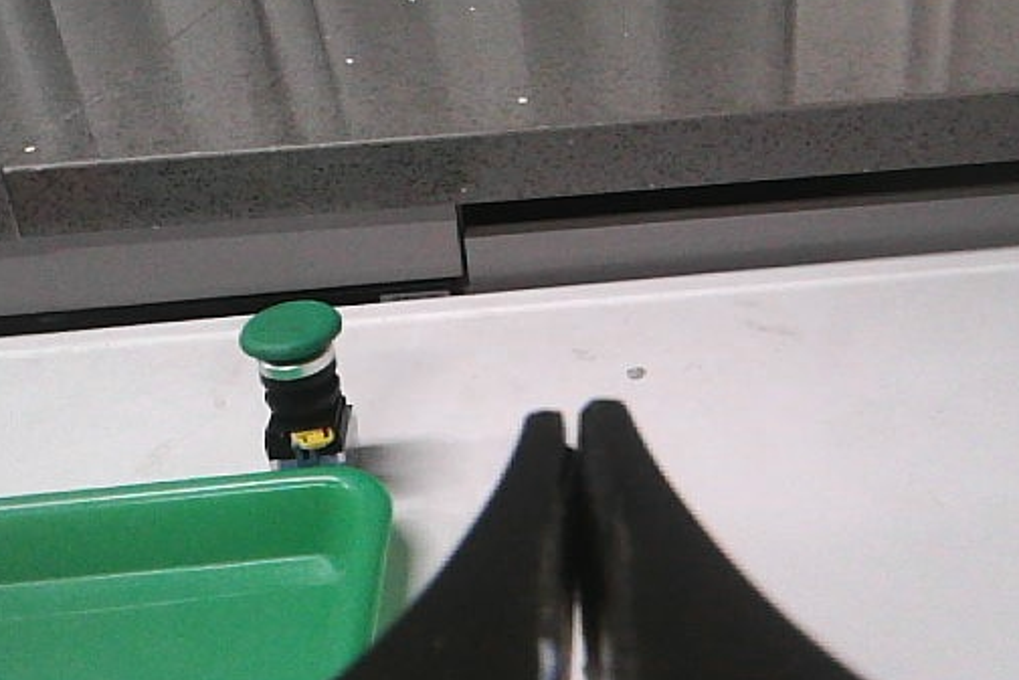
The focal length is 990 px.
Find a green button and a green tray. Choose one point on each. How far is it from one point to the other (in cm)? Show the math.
Green button: at (292, 332), depth ~ 38.4 cm
Green tray: at (201, 596), depth ~ 36.7 cm
Gap in the image plane ~ 9.8 cm
Depth gap = 38.4 - 36.7 = 1.7 cm
Distance = sqrt(gap in the image plane**2 + depth gap**2) = sqrt(9.8**2 + 1.7**2) = 9.9 cm
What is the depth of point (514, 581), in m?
0.077
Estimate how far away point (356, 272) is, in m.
0.558
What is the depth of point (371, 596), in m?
0.327
